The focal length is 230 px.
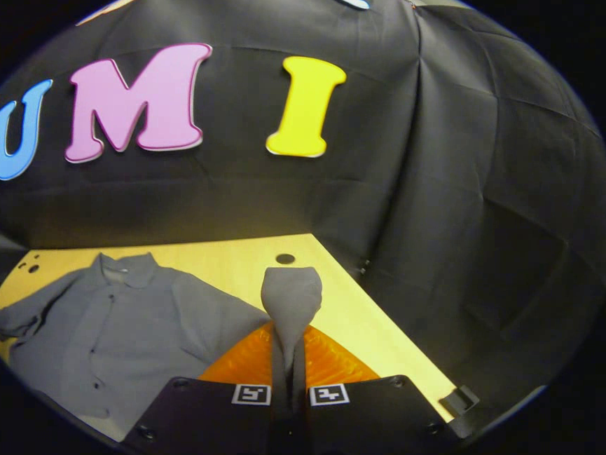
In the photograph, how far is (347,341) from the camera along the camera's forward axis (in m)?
0.348

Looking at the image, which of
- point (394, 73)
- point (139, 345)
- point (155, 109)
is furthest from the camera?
point (394, 73)

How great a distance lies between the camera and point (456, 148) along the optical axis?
51.2cm

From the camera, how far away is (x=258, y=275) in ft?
1.706

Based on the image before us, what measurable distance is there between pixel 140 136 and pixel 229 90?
23.1cm

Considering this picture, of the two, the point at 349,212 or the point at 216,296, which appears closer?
the point at 216,296

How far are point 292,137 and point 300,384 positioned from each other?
1.836 feet

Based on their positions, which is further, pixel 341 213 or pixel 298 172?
pixel 341 213

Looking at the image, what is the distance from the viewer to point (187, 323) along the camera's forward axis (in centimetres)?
31.9

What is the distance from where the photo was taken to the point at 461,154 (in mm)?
505

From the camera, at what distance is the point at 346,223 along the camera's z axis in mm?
756

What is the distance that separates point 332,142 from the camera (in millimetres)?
572

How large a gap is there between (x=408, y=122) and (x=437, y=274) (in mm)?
550

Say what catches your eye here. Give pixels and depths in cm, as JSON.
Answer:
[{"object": "grey button-up shirt", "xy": [113, 327], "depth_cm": 25.2}, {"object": "yellow wooden table", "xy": [226, 257], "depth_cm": 57.6}]

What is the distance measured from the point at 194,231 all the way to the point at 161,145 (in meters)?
0.298

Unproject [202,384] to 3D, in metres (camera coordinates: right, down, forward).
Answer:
(-0.037, 0.069, 0.060)

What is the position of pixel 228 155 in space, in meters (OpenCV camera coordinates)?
(-0.177, -0.196, 0.491)

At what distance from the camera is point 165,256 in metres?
0.535
